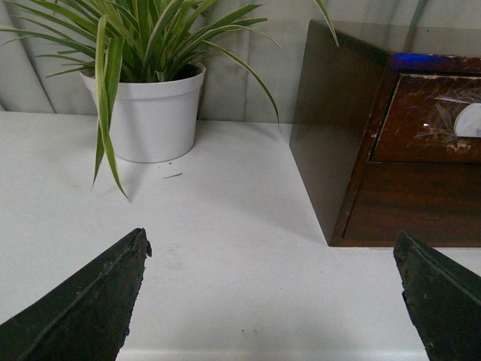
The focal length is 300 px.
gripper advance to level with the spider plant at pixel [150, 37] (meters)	0.33
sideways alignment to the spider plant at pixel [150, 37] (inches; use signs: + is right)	-5
